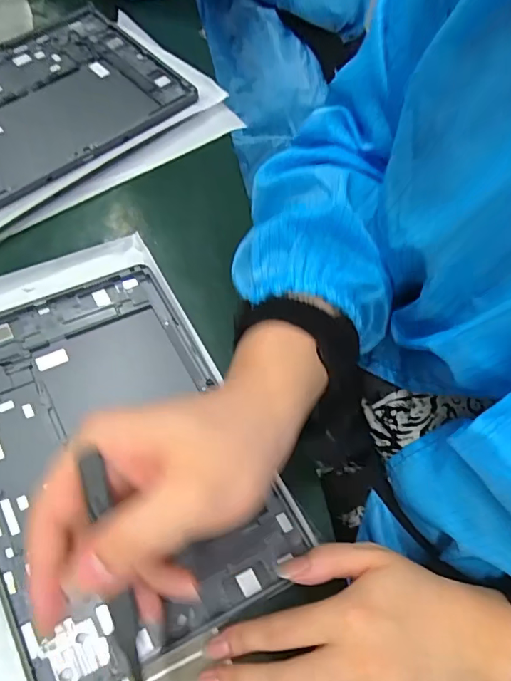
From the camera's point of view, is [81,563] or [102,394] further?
[102,394]

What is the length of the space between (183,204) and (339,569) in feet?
1.073

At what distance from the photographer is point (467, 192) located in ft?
0.670

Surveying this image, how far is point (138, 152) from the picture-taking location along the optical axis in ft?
1.514

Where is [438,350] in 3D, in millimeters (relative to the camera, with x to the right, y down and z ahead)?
(84, 7, 227)

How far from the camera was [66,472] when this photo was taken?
0.177 m

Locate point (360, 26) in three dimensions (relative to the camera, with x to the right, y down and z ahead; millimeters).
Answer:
(154, -445, 809)

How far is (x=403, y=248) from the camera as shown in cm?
23.7

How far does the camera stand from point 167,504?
0.174m

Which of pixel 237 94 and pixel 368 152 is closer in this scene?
pixel 368 152

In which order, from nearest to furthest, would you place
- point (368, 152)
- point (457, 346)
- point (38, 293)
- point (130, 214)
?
point (457, 346) < point (368, 152) < point (38, 293) < point (130, 214)

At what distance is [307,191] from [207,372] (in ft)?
0.425

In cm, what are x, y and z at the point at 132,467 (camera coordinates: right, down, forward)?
(-4.8, 5.1, 18.3)

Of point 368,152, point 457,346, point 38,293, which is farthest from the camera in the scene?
point 38,293

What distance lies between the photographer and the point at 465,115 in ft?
0.665

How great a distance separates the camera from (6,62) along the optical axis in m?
0.521

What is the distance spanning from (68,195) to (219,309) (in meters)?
0.166

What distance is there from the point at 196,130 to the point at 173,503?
1.302 feet

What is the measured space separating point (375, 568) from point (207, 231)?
0.984 ft

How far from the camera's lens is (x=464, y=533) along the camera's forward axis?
0.839ft

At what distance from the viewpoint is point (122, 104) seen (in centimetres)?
50.8

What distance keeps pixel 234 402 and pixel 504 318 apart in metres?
0.115
